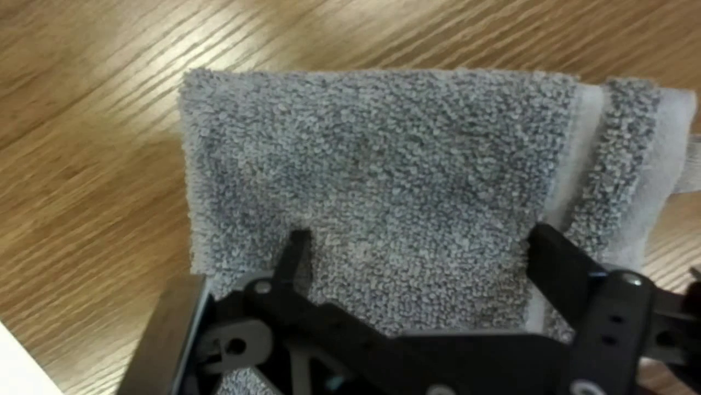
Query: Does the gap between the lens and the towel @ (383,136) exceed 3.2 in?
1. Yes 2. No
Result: 1
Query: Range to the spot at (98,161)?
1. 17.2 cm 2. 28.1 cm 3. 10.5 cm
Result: 1
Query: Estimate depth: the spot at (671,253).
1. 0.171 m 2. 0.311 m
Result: 1
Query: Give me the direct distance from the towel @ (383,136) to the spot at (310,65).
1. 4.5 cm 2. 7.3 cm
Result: 1
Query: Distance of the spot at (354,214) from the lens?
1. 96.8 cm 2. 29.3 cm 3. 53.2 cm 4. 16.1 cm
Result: 4
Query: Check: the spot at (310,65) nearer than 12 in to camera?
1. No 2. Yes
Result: 2
